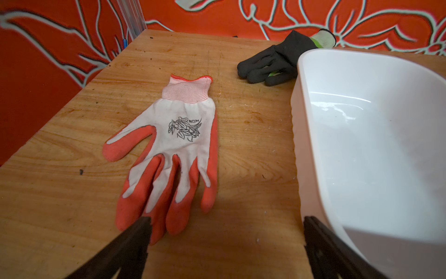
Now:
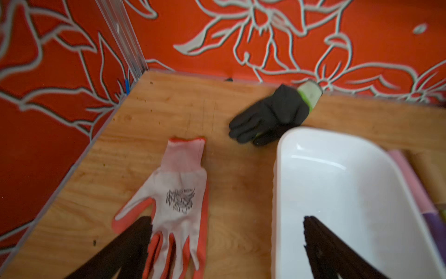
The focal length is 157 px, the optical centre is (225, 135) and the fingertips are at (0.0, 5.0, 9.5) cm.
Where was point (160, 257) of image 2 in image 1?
[162, 174]
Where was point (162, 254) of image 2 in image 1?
[164, 172]
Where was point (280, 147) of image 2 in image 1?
[302, 65]
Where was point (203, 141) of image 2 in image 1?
[210, 79]
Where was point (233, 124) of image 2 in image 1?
[242, 63]
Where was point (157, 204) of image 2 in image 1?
[157, 132]
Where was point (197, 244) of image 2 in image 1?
[207, 165]
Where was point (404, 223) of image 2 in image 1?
out of view
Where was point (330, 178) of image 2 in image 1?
[355, 112]
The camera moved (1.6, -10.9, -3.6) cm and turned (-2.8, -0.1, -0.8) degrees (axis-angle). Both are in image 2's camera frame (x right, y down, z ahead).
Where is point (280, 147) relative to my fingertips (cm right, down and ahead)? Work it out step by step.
Match in image 1: (302, 65)
Lens distortion: small
Corrected for the turn = (302, 65) rotated by (2.8, 0.1, 0.8) degrees = (305, 57)
Disparity in y = 57 - 147 = -90 px
Pixels from centre = 57 - 135 = -78 px
Depth = (focal length × move down - pixels from centre × move ahead) / disparity = (157 × (-10.9) - (-78) × (-3.6)) / (-90) = (-1711.3 - 280.8) / (-90) = -1992.1 / (-90) = 22.1 cm
Right of the camera = (x - centre x) × depth / focal length = (280 - 225) × 22.1 / 157 = 7.7 cm
Down from the camera = (y - centre y) × depth / focal length = (147 - 135) × 22.1 / 157 = 1.7 cm
Offset = (right, down, depth) - fingertips = (7.7, 1.7, 22.1) - (0.0, 5.0, 9.5) = (7.7, -3.3, 12.6) cm
Between the fingers? no
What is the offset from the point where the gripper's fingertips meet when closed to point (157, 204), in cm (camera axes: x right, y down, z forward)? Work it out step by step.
Match in image 1: (157, 132)
Lens distortion: small
Corrected for the turn = (157, 132) rotated by (2.8, 0.1, 0.8) degrees = (157, 123)
Disparity in y = 123 - 204 = -81 px
Pixels from centre = 123 - 135 = -12 px
Depth = (focal length × move down - pixels from centre × move ahead) / disparity = (157 × (-10.9) - (-12) × (-3.6)) / (-81) = (-1711.3 - 43.2) / (-81) = -1754.5 / (-81) = 21.7 cm
Right of the camera ≈ -9.4 cm
Down from the camera ≈ 9.0 cm
Offset = (right, down, depth) - fingertips = (-9.4, 9.0, 21.7) - (0.0, 5.0, 9.5) = (-9.4, 4.0, 12.2) cm
Between the fingers? no
